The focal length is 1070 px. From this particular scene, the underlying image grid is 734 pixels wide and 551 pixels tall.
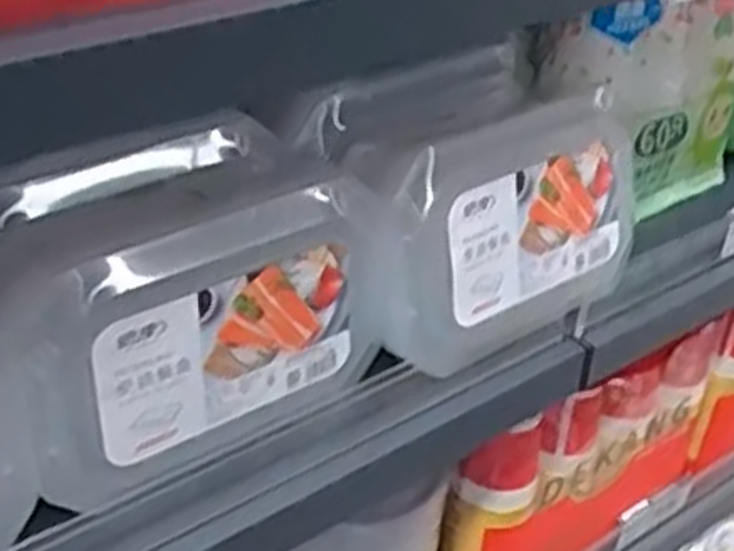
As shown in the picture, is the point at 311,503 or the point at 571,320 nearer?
the point at 311,503

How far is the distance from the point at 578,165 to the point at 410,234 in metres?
0.138

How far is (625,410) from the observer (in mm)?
870

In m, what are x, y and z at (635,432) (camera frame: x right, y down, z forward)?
(0.223, 0.130, 0.882)

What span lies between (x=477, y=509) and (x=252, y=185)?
0.365 meters

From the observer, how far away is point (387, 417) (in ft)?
2.026

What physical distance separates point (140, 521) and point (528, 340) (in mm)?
272

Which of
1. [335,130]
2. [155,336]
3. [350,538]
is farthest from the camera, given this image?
[350,538]

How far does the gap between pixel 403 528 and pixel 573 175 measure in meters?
0.284

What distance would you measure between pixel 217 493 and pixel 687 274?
1.280 feet

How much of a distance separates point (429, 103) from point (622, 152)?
5.08 inches

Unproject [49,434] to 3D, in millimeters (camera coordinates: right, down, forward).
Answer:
(-149, 75, 503)

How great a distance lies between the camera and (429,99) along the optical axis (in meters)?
0.693

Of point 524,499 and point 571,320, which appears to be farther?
point 524,499

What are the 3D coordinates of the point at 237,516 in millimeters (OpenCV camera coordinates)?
(-68, 126, 558)

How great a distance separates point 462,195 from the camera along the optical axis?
60.8 cm

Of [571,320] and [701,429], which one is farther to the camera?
[701,429]

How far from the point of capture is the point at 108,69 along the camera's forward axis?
1.354 feet

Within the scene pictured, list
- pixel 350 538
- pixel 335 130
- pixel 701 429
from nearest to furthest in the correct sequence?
pixel 335 130
pixel 350 538
pixel 701 429

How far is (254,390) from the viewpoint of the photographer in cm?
57.3

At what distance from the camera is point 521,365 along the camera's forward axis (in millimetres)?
673

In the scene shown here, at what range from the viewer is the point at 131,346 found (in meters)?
0.507

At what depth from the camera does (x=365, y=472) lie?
0.604 m
